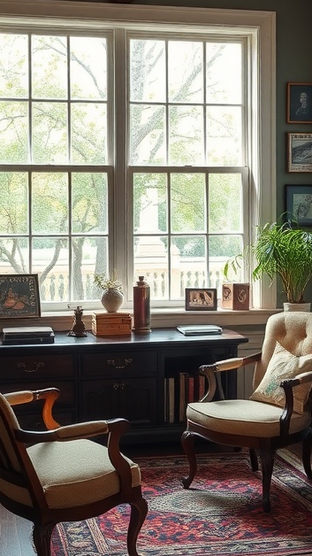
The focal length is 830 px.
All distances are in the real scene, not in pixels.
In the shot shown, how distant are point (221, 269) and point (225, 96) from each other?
1.27 m

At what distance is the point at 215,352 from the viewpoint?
5.46 metres

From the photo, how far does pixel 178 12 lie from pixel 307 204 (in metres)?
1.64

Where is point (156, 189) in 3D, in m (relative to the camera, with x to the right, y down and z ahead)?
(0.00, -0.64, 5.98)

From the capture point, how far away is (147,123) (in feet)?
19.5

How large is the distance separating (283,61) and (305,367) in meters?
2.42

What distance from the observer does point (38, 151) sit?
578cm

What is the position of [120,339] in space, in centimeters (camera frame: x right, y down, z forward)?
(-23, 40, 536)

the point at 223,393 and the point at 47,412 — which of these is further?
the point at 223,393

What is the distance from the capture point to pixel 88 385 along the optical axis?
5.28 meters

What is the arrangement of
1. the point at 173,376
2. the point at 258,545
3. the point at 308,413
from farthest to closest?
the point at 173,376
the point at 308,413
the point at 258,545

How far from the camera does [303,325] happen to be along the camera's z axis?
5.03 m

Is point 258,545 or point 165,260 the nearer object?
point 258,545

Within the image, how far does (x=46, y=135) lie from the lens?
5.80 metres

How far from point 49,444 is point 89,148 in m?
2.55

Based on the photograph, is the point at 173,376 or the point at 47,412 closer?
the point at 47,412

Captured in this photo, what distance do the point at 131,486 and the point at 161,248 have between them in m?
2.66

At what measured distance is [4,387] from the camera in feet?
17.0

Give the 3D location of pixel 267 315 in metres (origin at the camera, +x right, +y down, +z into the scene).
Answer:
(0.81, 0.27, 5.95)

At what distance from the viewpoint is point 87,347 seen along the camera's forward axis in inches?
205

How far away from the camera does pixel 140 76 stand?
5915 mm

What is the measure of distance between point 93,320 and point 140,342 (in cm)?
43

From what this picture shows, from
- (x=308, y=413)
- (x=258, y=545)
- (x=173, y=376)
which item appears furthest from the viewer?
(x=173, y=376)
